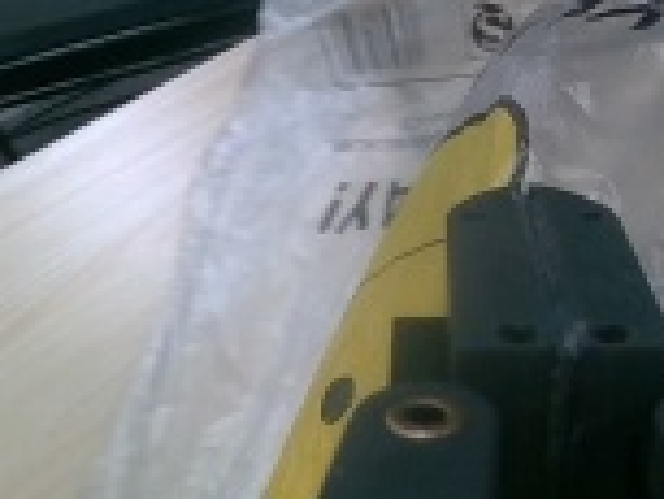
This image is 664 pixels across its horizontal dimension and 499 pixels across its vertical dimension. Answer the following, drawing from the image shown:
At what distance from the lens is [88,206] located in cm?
49.5

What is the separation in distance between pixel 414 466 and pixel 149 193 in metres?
0.442

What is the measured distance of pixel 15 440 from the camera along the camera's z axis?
1.292 ft

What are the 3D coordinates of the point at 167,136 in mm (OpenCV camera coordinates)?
(-89, -63, 530)

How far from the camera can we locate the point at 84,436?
1.282 ft

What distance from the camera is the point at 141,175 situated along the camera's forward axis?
0.510 metres

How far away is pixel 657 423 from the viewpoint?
71 millimetres

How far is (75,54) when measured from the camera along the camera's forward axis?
1115 mm

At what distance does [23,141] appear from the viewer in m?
1.673

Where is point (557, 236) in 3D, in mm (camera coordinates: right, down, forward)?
(27, -2, 111)

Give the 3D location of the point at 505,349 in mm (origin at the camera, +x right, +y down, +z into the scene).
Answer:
(15, 9, 81)

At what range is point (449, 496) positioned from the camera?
0.064 meters

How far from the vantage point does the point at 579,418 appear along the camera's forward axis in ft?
0.265
